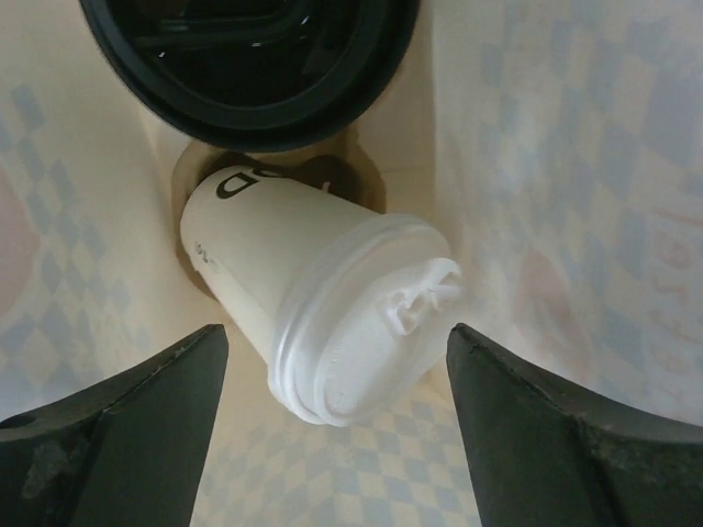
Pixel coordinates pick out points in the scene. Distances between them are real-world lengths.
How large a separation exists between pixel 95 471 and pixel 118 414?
0.033 ft

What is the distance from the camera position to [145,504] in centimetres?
8.7

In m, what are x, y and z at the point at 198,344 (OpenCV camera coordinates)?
(-0.040, 0.021, 0.121)

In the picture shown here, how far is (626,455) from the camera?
0.188 feet

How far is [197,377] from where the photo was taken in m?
0.120

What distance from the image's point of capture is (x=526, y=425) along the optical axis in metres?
0.087

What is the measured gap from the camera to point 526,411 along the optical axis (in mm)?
87

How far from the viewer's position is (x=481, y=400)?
11.4 centimetres

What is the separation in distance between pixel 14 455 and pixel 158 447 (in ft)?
0.143

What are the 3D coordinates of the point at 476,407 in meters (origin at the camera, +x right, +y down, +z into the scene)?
(0.031, 0.036, 0.118)

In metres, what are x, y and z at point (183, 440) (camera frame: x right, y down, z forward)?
(-0.039, 0.042, 0.109)

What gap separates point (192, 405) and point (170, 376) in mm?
18

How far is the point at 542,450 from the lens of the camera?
0.265ft

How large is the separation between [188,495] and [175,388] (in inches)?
1.19

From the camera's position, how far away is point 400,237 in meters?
0.177

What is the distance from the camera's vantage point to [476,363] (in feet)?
0.392

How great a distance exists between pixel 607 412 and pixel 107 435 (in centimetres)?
8.1
